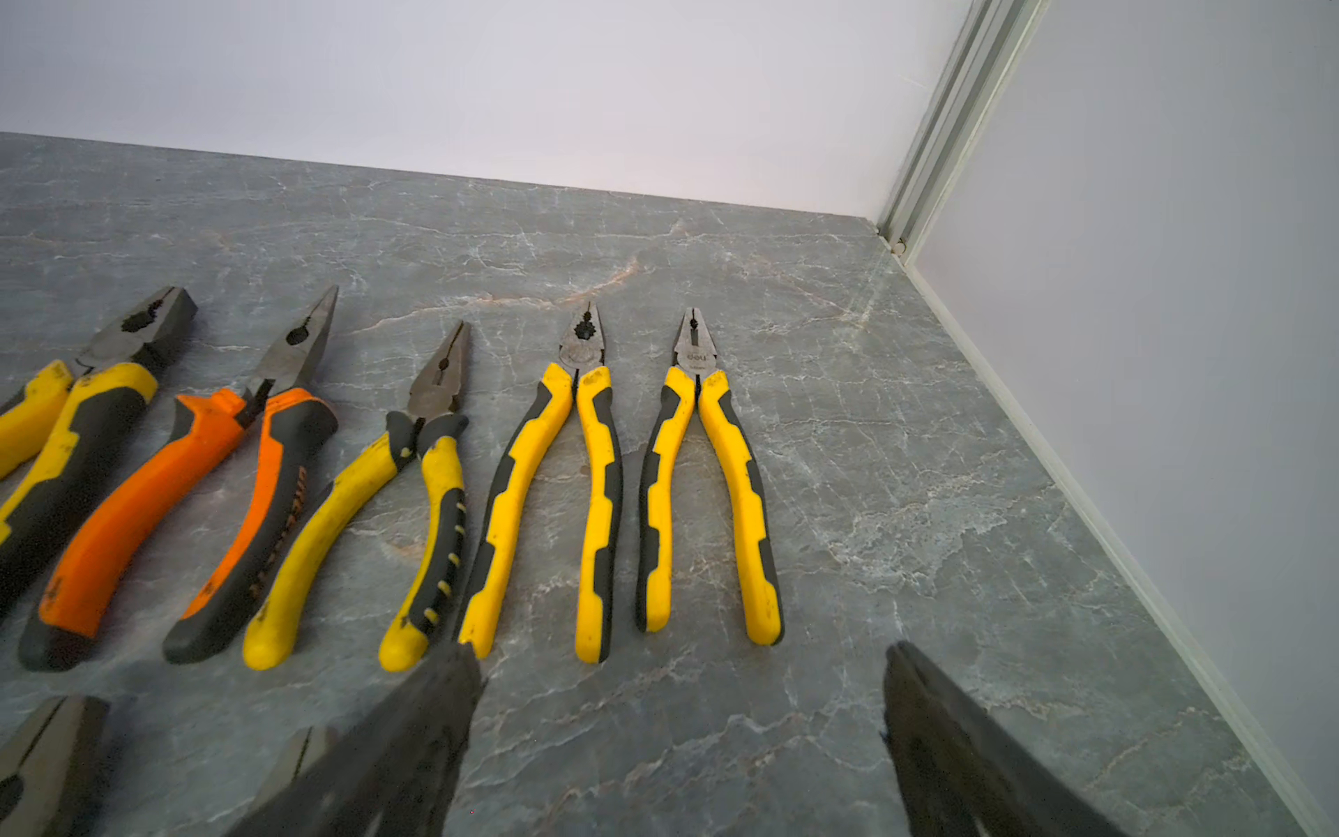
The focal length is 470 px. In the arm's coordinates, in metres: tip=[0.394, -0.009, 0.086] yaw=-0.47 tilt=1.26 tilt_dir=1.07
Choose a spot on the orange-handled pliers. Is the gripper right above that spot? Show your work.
Orange-handled pliers: pixel (211, 425)
Where the gripper would land: (648, 760)
Offset right in the picture ≈ -0.180 m
Offset up in the picture ≈ 0.091 m
Picture right, in the arm's axes = (cos(yaw), sin(yaw)) = (cos(-0.47), sin(-0.47)) = (0.892, -0.453)
Picture up, in the arm's axes = (-sin(yaw), cos(yaw)) = (0.453, 0.892)
Move = offset right * picture right + offset up * picture up = -0.180 * (0.892, -0.453) + 0.091 * (0.453, 0.892) = (-0.119, 0.163) m
New position = tip + move = (0.394, -0.009) + (-0.119, 0.163) = (0.275, 0.154) m
Length of the move = sqrt((-0.119)^2 + 0.163^2) = 0.202 m
Lined up (within 0.02 m)? 0.202 >= 0.02, so no
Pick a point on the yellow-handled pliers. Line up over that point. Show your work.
Yellow-handled pliers: pixel (694, 381)
Where the gripper would land: (648, 760)
Offset right in the picture ≈ 0.014 m
Offset up in the picture ≈ 0.149 m
Picture right, in the arm's axes = (cos(yaw), sin(yaw)) = (cos(-0.47), sin(-0.47)) = (0.892, -0.453)
Picture up, in the arm's axes = (-sin(yaw), cos(yaw)) = (0.453, 0.892)
Move = offset right * picture right + offset up * picture up = 0.014 * (0.892, -0.453) + 0.149 * (0.453, 0.892) = (0.080, 0.127) m
New position = tip + move = (0.394, -0.009) + (0.080, 0.127) = (0.474, 0.118) m
Length of the move = sqrt(0.080^2 + 0.127^2) = 0.150 m
Lined up already (within 0.02 m)? 0.150 >= 0.02, so no
